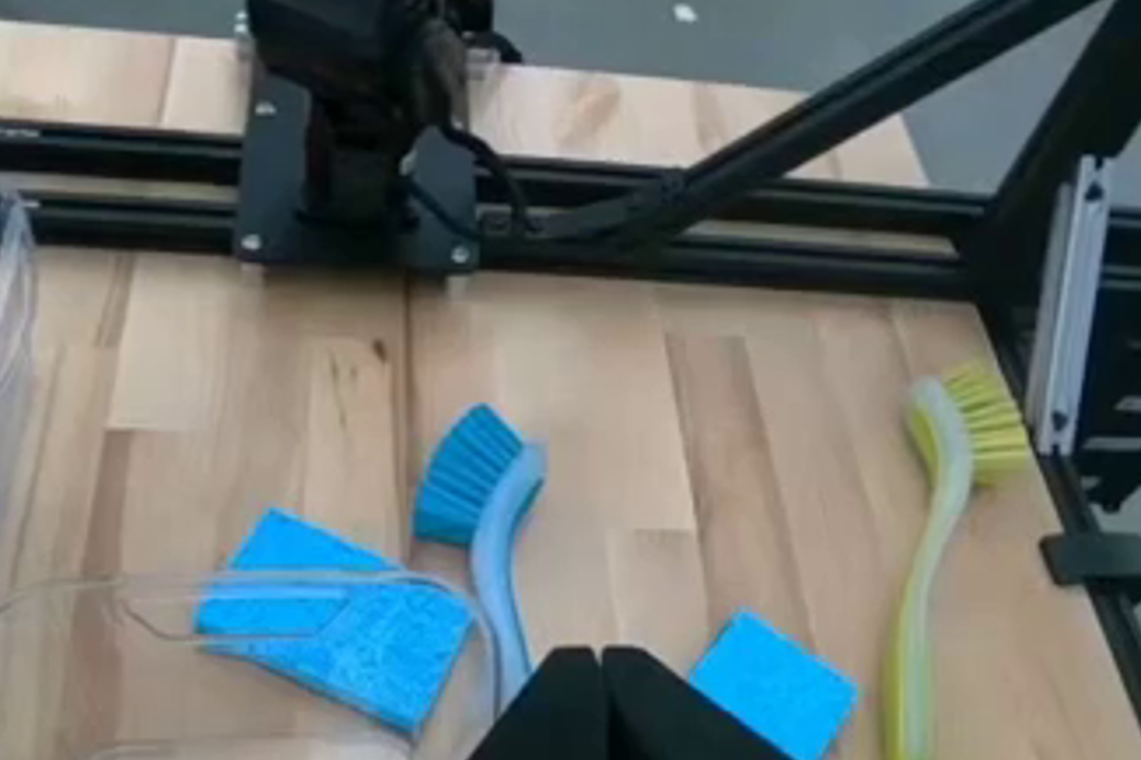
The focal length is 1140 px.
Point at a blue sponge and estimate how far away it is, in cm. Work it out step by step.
Position in the image: (761, 677)
Edge pixels: (710, 644), (839, 730)
Apparent span = √((839 - 710)² + (730 - 644)²) = 155 px
True span ≈ 6.4 cm
Depth = focal length · true span / apparent span = 1140 · 6.4 / 155 = 47.1 cm
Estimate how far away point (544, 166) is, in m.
0.64
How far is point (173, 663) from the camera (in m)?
0.46
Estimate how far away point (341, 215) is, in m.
0.58
